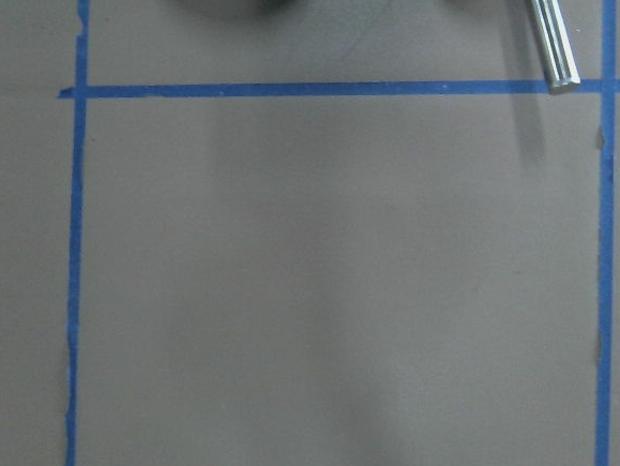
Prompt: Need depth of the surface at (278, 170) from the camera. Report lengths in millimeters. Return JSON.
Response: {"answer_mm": 378}

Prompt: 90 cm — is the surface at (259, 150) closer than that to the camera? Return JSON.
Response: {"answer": true}

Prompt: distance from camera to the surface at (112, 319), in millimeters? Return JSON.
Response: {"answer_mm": 390}

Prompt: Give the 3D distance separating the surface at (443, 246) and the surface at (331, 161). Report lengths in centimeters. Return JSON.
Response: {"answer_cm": 10.6}

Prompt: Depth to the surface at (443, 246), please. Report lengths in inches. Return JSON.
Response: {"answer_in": 14.4}

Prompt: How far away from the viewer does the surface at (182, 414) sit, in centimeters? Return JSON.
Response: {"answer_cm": 38.4}

